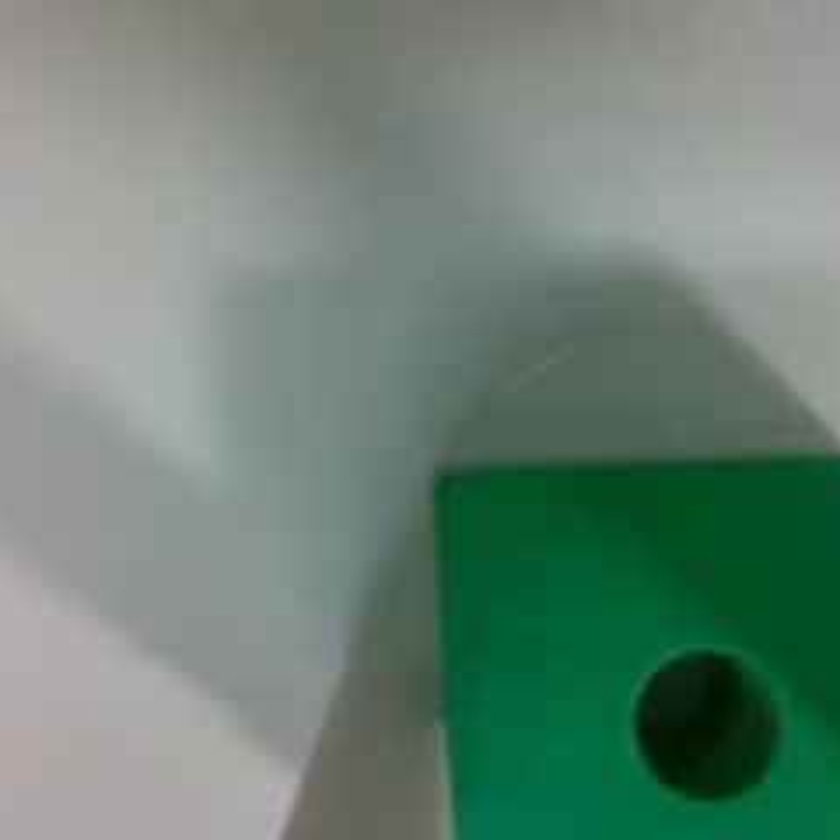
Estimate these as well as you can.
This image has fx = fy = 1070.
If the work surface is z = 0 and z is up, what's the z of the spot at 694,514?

It's 31 millimeters up.

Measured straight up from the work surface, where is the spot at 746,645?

It's 32 millimeters up.

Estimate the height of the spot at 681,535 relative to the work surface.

Its height is 31 millimeters.

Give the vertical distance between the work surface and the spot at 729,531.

Its height is 31 millimeters.

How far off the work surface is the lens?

It's 152 millimeters up.

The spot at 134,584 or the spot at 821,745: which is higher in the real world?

The spot at 821,745 is higher.

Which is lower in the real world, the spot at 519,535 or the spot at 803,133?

It's the spot at 803,133.

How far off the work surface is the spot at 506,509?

It's 31 millimeters up.

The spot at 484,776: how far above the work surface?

It's 31 millimeters up.

